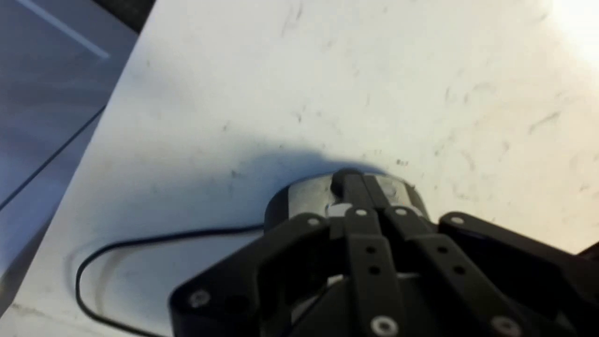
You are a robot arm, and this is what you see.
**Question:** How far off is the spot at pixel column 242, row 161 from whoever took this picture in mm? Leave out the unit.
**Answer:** 306

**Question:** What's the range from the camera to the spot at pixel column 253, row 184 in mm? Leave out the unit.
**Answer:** 319

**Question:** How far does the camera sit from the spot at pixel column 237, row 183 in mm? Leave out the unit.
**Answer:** 319

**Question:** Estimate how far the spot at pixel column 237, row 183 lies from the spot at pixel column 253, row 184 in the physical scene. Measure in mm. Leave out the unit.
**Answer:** 15

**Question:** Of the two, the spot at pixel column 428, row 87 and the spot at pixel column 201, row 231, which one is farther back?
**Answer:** spot at pixel column 201, row 231

